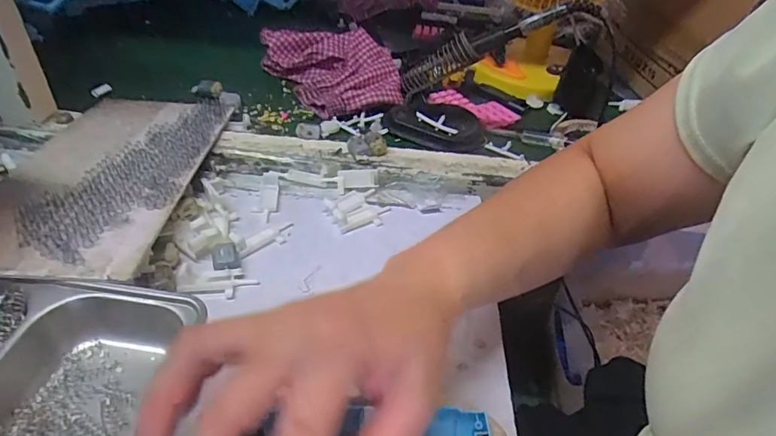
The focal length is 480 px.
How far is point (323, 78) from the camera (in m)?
0.619
